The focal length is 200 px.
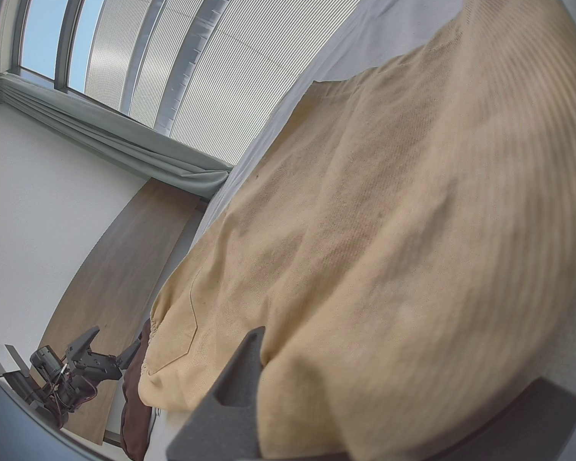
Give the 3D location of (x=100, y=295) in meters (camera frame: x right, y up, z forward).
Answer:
(-0.846, -0.307, 0.639)

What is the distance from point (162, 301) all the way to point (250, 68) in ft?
3.636

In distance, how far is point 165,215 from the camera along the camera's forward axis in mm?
1070

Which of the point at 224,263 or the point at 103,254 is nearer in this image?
the point at 224,263

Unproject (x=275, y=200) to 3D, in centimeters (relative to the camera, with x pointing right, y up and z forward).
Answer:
(-1.3, 2.9, 19.3)

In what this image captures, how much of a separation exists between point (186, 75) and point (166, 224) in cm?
88.8

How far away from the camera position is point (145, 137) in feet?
3.051

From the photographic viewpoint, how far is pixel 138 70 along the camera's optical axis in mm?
764

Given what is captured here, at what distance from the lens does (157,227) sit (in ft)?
3.290

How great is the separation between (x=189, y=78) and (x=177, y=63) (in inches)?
4.53

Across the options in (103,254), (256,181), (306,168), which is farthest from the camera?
(103,254)

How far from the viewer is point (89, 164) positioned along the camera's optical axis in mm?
895

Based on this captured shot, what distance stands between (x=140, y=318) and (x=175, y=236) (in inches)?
20.02

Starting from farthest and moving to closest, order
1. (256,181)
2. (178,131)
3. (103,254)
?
1. (178,131)
2. (103,254)
3. (256,181)

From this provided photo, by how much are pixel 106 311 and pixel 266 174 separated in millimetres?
972

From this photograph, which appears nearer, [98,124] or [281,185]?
[281,185]

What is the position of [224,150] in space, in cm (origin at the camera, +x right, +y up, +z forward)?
(-39.9, 51.0, 115.4)

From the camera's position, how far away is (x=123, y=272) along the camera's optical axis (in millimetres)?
762

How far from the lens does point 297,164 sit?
192mm

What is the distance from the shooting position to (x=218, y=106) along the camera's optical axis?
964 millimetres

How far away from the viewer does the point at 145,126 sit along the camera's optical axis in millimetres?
902

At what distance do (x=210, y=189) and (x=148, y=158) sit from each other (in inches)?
17.40

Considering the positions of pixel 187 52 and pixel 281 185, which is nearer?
pixel 281 185
